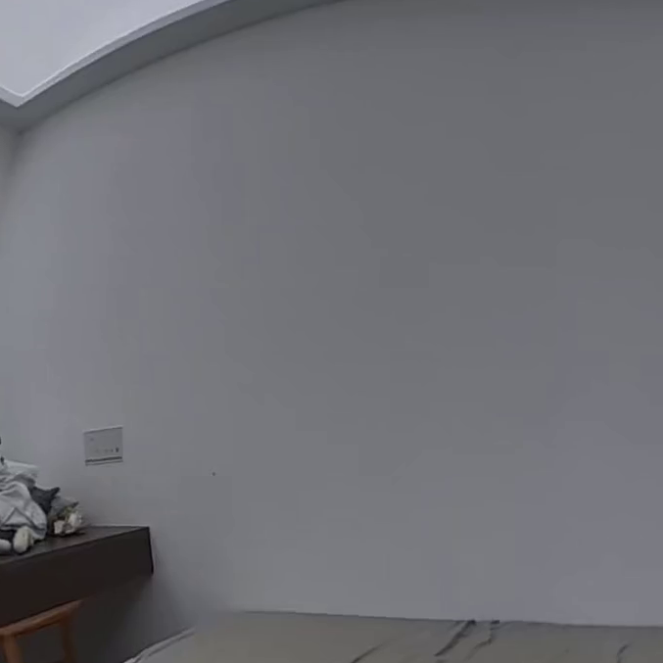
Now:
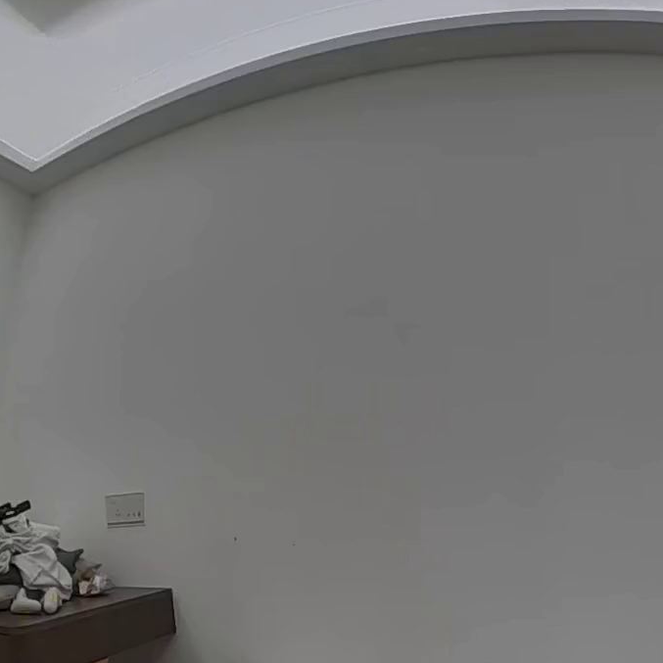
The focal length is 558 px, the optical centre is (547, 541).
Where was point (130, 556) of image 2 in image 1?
[108, 494]
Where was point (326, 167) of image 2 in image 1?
[320, 90]
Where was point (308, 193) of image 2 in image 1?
[301, 116]
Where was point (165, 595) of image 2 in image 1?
[143, 534]
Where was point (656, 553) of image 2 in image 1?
[657, 497]
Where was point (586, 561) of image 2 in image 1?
[581, 502]
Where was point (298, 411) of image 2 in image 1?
[281, 340]
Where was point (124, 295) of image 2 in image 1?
[108, 225]
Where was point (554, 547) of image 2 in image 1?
[548, 487]
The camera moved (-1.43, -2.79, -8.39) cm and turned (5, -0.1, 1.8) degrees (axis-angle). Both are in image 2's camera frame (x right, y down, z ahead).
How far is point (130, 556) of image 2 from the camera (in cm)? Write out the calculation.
Match in image 1: (108, 494)
Lens distortion: too large to triangulate
Estimated depth: about 141.8 cm
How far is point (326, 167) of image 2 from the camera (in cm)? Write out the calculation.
Match in image 1: (320, 90)
Lens distortion: too large to triangulate
Estimated depth: about 131.9 cm
